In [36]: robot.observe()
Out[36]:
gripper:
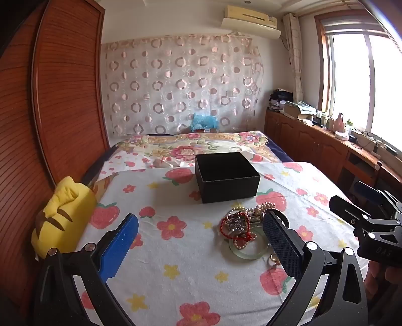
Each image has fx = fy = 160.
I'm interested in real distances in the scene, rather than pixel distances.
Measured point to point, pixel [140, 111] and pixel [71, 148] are 141.2 cm apart.
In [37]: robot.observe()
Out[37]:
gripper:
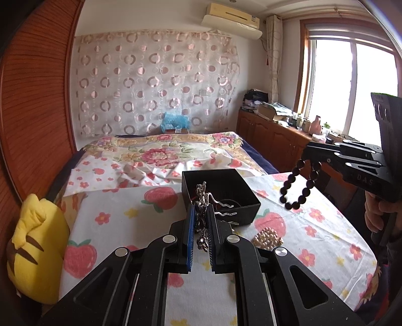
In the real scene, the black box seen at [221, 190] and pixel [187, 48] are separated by 201.0 cm, point to point.
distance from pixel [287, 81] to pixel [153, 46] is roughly 183.8 cm
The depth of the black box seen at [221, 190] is 36.3 cm.
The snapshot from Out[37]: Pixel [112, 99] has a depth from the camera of 157.9 cm.
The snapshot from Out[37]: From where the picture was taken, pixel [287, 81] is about 163.5 cm away.
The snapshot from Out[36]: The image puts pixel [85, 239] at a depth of 21.6 cm.
